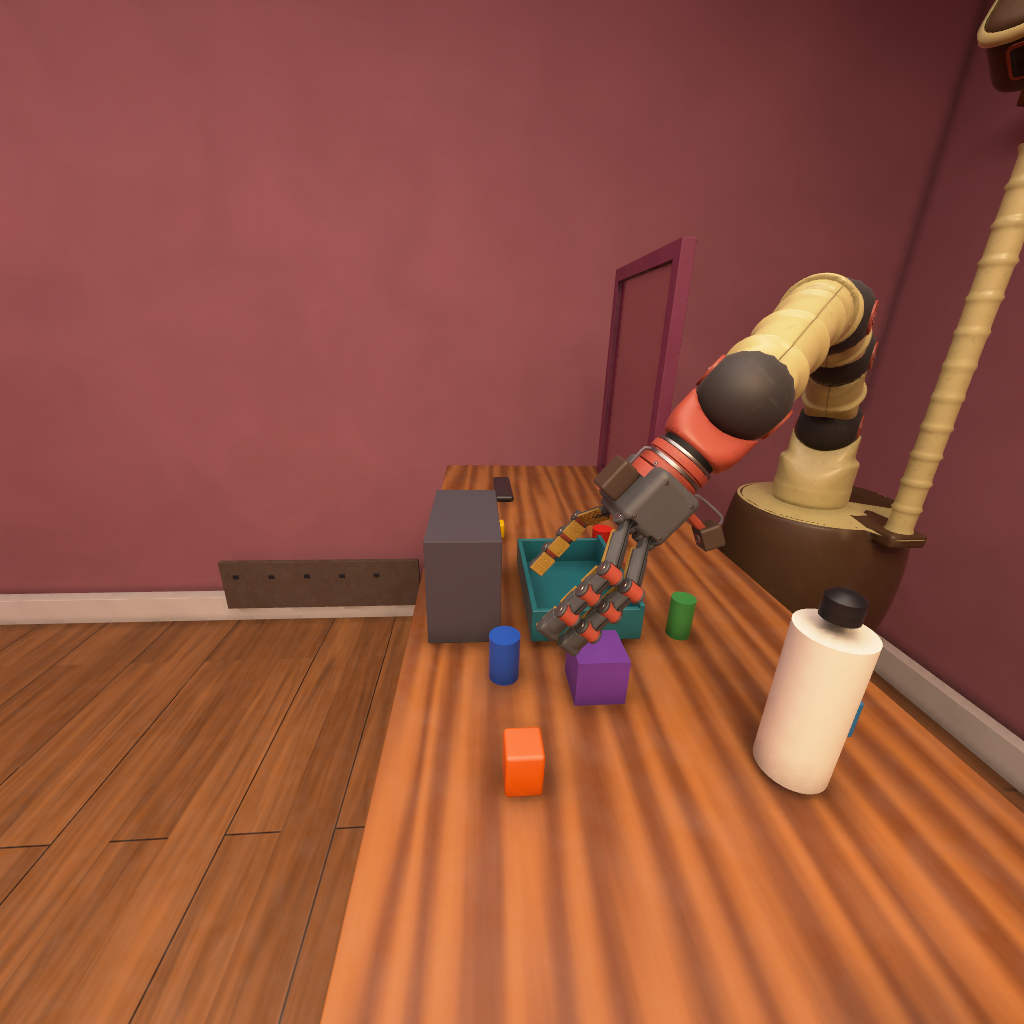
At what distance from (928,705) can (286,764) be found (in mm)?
2204

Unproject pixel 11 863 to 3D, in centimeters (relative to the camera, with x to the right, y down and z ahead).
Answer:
(-122.2, 85.8, 108.6)

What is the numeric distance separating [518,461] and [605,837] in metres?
1.631

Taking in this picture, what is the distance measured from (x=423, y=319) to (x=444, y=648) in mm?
1454

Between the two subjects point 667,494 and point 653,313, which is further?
point 653,313

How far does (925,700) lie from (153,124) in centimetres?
329.2

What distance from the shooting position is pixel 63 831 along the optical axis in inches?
45.59

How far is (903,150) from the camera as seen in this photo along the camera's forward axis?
1.620 m

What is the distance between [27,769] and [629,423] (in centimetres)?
201.9

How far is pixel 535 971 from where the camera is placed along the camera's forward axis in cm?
29.8

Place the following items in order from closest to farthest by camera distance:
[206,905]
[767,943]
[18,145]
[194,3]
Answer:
[767,943]
[206,905]
[194,3]
[18,145]

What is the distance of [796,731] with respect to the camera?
1.317 feet

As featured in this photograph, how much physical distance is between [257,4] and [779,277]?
1967mm

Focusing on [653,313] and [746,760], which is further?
[653,313]

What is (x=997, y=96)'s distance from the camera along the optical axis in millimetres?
1446

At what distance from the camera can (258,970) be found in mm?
915

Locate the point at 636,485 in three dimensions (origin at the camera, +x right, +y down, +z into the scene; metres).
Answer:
(0.115, -0.024, 0.410)

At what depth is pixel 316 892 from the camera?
1046mm

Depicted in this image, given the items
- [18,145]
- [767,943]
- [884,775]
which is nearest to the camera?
[767,943]

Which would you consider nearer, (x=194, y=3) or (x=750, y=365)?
(x=750, y=365)

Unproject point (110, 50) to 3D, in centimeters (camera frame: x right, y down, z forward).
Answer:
(-123.2, -141.7, 136.5)

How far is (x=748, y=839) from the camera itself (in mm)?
381

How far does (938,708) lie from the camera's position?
1.568 m
